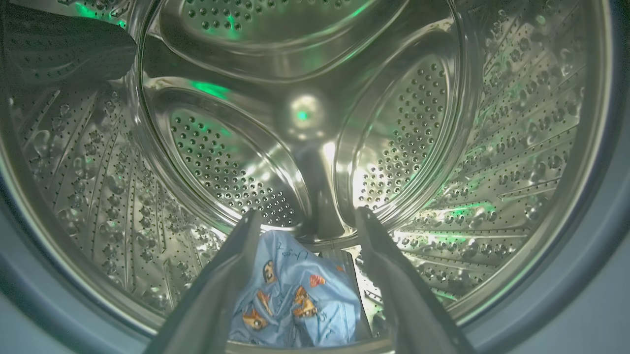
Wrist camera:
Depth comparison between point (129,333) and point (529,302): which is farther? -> Point (129,333), it's more distant.
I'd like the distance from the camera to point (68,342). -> 12.6 centimeters from the camera.
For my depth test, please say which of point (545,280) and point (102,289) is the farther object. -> Probably point (102,289).
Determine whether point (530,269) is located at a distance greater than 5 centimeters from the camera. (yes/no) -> yes
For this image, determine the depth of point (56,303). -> 13.1 centimeters.
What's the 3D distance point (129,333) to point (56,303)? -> I get 4.5 centimeters.
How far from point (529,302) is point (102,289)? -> That's roughly 25.3 centimeters.
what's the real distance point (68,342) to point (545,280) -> About 26.2 centimeters, straight-line.
